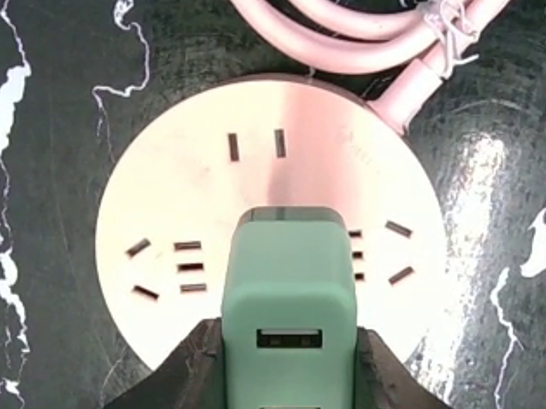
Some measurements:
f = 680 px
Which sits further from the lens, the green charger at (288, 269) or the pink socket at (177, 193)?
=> The pink socket.
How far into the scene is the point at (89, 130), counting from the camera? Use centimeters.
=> 21.7cm.
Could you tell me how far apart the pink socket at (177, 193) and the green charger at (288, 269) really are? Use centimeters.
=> 6.5cm.
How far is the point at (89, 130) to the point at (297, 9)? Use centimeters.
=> 7.4cm.
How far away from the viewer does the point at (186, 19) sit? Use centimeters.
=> 20.7cm.
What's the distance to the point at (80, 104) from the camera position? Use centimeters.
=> 21.5cm.
